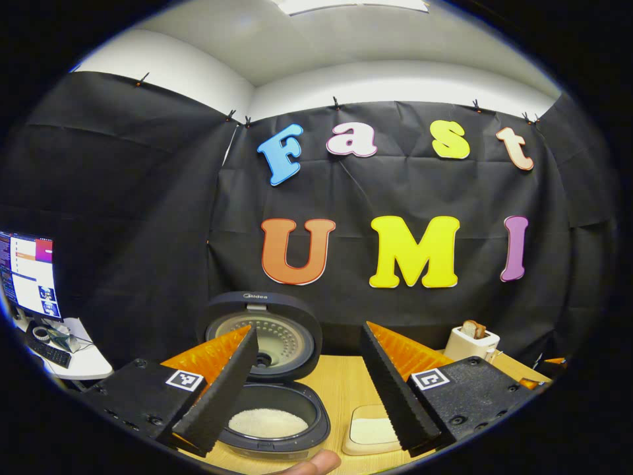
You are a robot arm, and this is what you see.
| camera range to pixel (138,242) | 0.609 m |
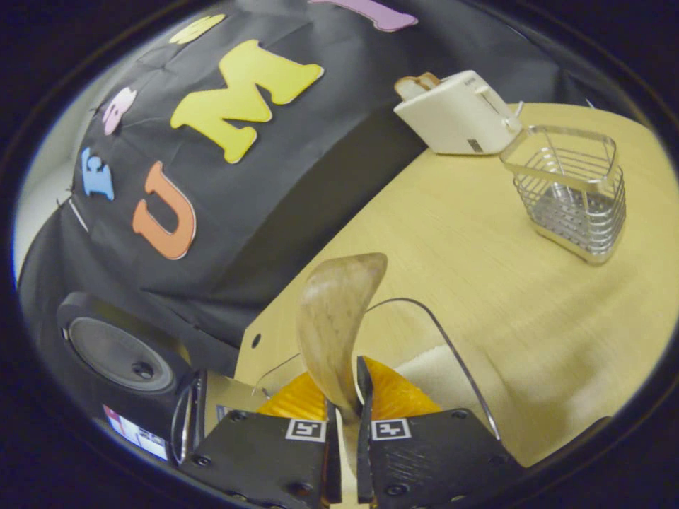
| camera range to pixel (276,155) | 0.524 m |
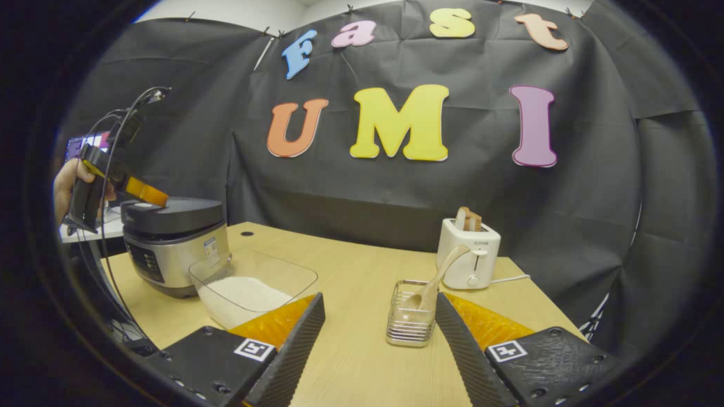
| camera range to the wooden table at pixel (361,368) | 0.244 m |
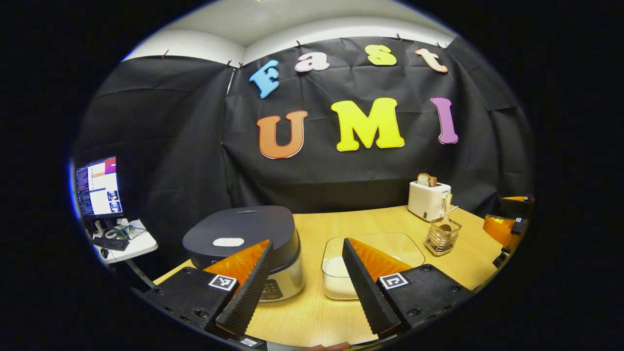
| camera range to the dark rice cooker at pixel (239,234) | 0.201 m |
